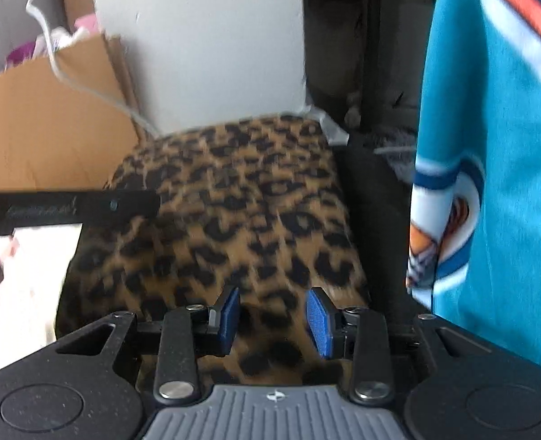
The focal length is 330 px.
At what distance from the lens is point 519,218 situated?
0.267ft

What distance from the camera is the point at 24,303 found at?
10.64 inches

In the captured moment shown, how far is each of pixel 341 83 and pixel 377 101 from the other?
3.79 inches

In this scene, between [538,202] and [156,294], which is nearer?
[538,202]

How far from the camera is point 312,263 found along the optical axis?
199mm

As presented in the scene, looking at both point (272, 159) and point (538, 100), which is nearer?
point (538, 100)

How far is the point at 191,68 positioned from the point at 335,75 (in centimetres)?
32.6

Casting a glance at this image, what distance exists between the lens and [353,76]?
1.801ft

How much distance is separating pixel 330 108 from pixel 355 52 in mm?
118

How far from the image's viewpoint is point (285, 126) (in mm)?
313

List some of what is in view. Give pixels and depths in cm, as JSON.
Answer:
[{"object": "leopard-print garment", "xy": [235, 206], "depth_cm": 23.2}, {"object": "teal printed jersey", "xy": [526, 179], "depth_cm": 7.7}]

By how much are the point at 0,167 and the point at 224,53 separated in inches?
17.18

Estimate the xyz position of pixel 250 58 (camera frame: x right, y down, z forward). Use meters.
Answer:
(-0.022, -0.176, 0.334)

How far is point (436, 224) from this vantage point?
166 millimetres

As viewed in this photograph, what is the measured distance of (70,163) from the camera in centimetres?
41.5

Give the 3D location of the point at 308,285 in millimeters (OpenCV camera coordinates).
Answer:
(22, 37, 188)

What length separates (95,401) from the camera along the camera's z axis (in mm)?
49
